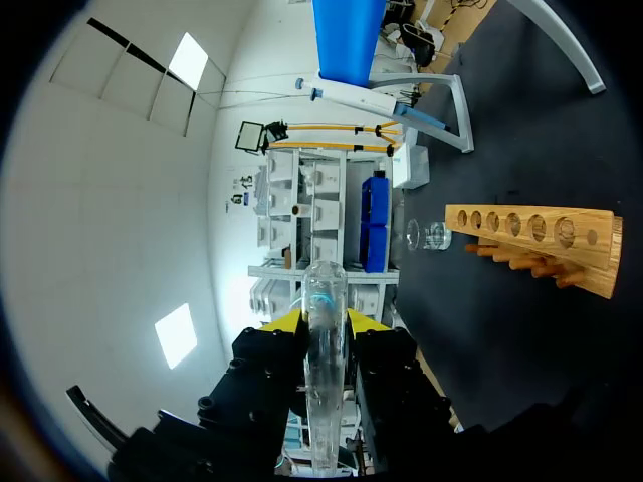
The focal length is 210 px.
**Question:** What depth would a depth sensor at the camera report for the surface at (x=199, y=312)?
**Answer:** ~7.2 feet

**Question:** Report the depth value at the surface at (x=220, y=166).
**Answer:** ~7.8 feet

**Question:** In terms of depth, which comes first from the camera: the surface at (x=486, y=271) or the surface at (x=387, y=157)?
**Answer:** the surface at (x=486, y=271)

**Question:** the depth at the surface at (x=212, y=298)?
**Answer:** ~8.4 feet

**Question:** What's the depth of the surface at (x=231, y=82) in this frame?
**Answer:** ~7.3 feet

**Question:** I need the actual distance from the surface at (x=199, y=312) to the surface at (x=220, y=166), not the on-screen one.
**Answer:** ~6.2 feet

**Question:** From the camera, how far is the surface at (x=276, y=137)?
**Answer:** ~6.5 feet

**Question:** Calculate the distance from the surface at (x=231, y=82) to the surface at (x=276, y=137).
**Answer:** ~4.8 feet

